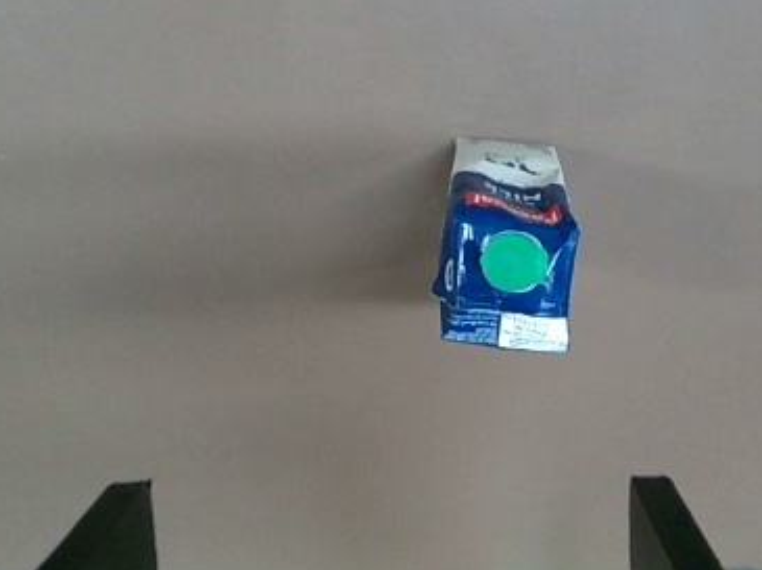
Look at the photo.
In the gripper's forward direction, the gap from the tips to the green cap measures 0.263 m.
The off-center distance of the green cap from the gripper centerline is 0.048 m to the right.
